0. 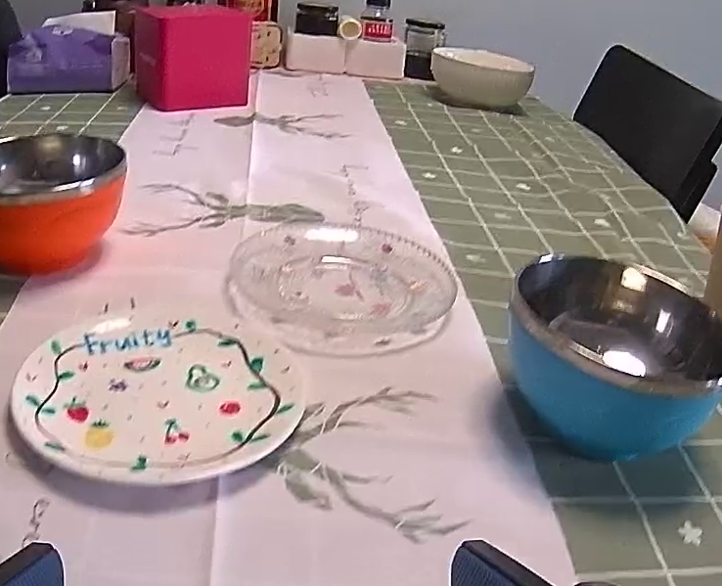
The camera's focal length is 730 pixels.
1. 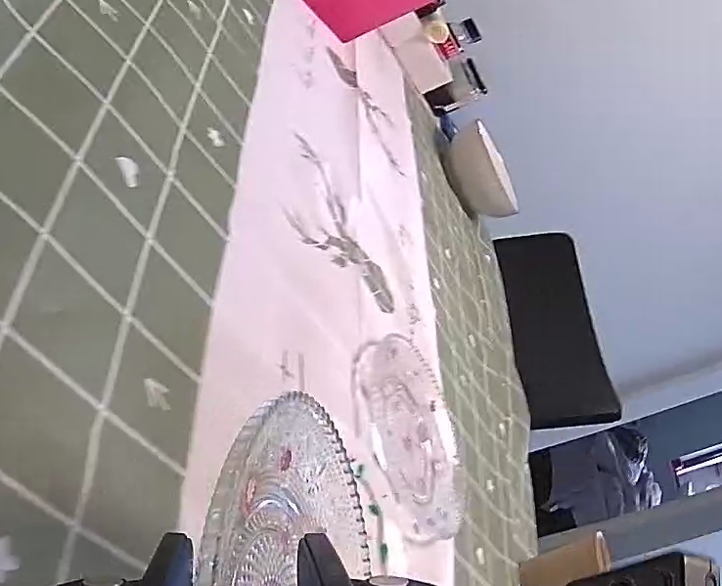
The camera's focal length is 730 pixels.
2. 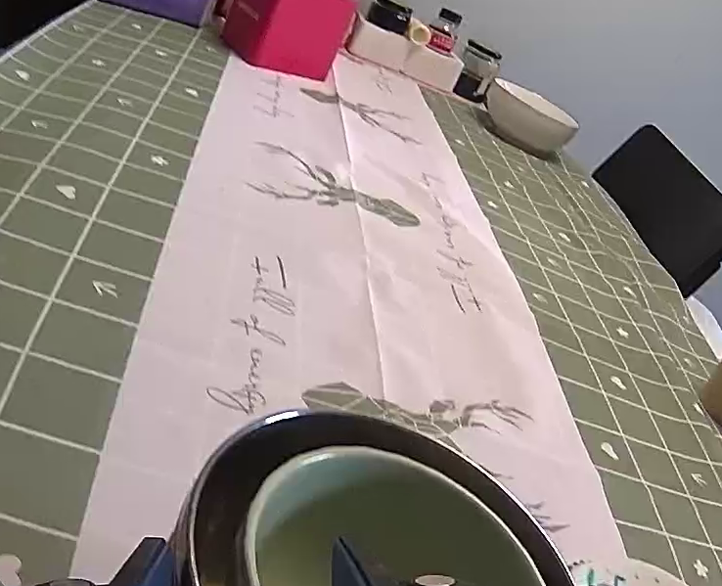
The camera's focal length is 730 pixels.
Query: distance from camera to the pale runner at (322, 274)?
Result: around 20.2 inches
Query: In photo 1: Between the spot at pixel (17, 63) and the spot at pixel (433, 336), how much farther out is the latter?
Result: around 15.9 inches
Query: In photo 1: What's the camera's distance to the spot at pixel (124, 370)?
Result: around 10.6 inches
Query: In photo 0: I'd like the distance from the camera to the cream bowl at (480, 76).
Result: around 38.4 inches
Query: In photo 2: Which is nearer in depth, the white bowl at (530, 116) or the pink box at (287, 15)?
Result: the pink box
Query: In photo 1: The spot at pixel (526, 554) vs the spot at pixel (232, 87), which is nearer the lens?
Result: the spot at pixel (232, 87)
